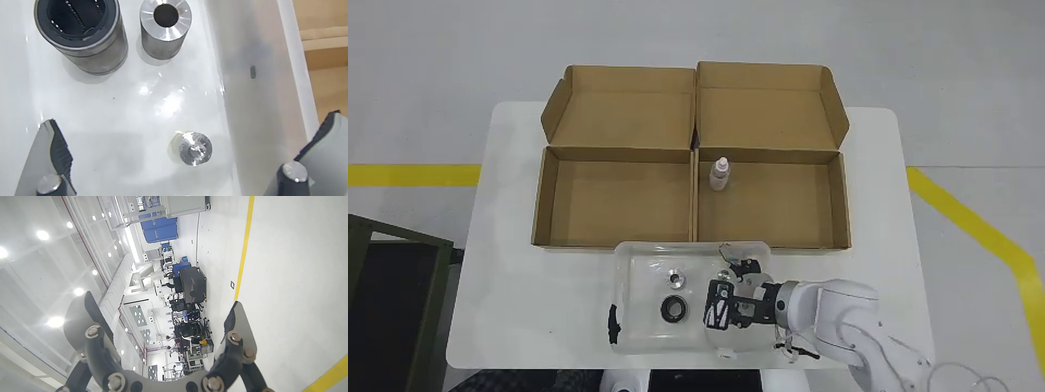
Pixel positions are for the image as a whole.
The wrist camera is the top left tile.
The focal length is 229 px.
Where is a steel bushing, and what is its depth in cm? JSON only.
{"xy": [164, 28], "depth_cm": 16.2}
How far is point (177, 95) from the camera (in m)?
0.214
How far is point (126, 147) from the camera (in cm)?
20.4
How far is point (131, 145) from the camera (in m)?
0.204
